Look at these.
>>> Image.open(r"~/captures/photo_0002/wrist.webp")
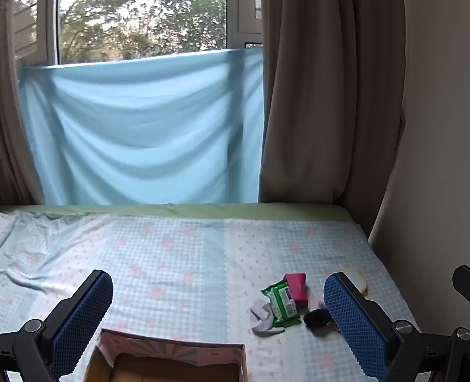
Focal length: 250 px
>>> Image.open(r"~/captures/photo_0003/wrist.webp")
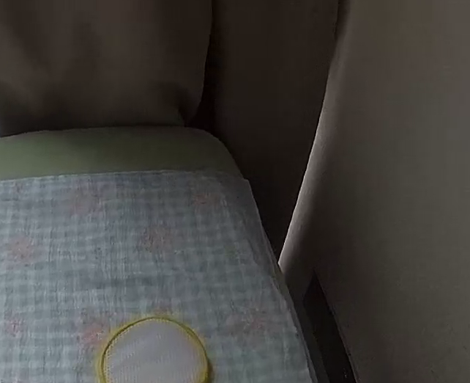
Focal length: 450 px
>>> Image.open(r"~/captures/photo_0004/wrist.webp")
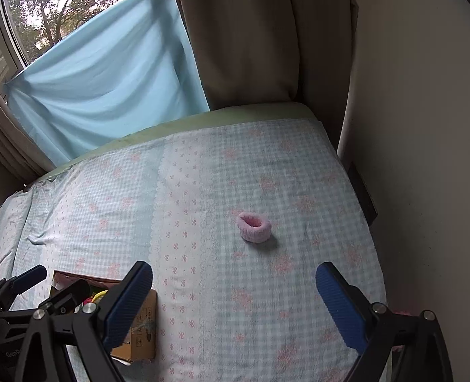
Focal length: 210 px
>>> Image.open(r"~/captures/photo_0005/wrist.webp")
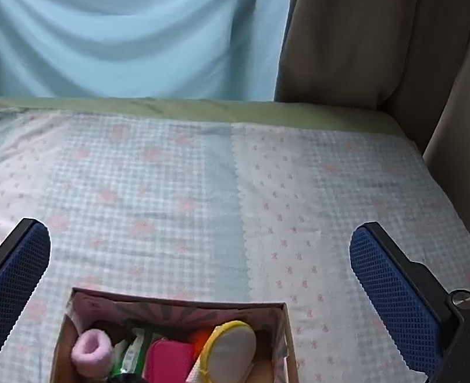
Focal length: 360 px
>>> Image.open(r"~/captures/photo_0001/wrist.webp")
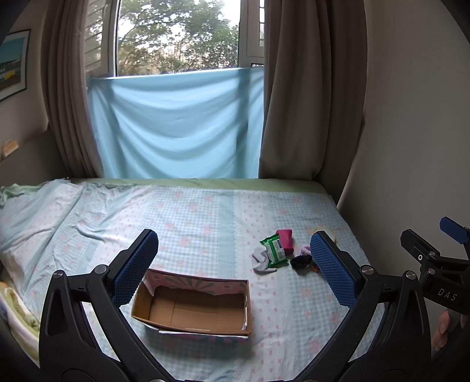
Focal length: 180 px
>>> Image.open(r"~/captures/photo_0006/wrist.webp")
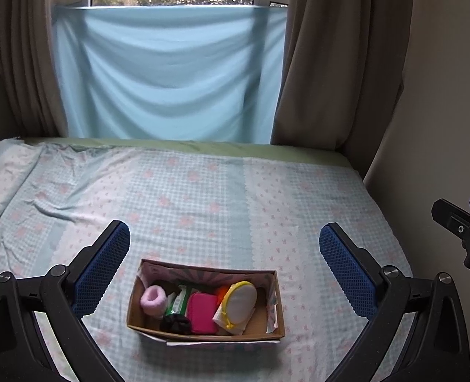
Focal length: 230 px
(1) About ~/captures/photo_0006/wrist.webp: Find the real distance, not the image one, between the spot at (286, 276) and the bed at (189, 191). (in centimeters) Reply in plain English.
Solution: The real-world distance between the spot at (286, 276) and the bed at (189, 191) is approximately 43.2 centimeters.
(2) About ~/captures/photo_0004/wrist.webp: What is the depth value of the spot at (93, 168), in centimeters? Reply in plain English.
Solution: Measured from the camera, the spot at (93, 168) is 74.1 centimeters away.
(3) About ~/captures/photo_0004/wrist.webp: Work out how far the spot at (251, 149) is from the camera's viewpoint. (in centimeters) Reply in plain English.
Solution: The camera is separated from the spot at (251, 149) by 60.8 centimeters.
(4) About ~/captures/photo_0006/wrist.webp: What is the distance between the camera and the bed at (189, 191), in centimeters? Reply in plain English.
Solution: The distance from the camera to the bed at (189, 191) comes out to 78.6 centimeters.
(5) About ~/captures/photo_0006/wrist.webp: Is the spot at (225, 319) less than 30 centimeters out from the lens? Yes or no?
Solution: no
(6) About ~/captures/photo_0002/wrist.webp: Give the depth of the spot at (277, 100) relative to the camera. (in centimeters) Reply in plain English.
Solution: The spot at (277, 100) lies at roughly 85.7 centimeters from the camera.
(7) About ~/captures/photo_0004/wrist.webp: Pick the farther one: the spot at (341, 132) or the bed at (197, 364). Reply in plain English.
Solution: Checking the spot at (341, 132) against the bed at (197, 364), the farther from the camera turns out to be the spot at (341, 132).
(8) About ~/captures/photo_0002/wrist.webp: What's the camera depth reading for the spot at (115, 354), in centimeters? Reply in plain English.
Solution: The depth of the spot at (115, 354) is 45.0 centimeters.
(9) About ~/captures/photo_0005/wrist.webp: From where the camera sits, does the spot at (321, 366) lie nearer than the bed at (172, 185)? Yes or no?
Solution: yes
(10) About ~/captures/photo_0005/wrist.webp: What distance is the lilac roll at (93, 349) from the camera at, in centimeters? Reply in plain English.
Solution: The distance from the camera to the lilac roll at (93, 349) is 46.8 centimeters.
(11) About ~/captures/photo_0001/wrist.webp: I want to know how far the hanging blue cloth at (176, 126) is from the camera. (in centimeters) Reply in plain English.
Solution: The range from the camera to the hanging blue cloth at (176, 126) is 109.4 centimeters.
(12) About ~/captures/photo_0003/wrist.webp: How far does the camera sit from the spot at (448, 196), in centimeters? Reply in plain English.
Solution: The estimated depth of the spot at (448, 196) from the camera is 47.7 centimeters.
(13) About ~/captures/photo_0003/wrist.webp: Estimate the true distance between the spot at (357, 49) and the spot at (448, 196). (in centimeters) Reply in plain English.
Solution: From the spot at (357, 49) to the spot at (448, 196) it is 26.8 centimeters.
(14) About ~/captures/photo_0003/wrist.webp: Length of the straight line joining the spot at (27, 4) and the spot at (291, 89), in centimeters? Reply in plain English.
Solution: The distance from the spot at (27, 4) to the spot at (291, 89) is 42.6 centimeters.
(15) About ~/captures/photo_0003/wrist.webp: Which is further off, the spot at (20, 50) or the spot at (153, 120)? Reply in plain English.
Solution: Seen from the camera, of the spot at (20, 50) and the spot at (153, 120) the further one is the spot at (153, 120).
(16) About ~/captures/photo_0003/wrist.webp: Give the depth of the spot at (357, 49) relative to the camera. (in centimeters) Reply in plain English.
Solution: From the lens, the spot at (357, 49) is about 63.7 centimeters away.
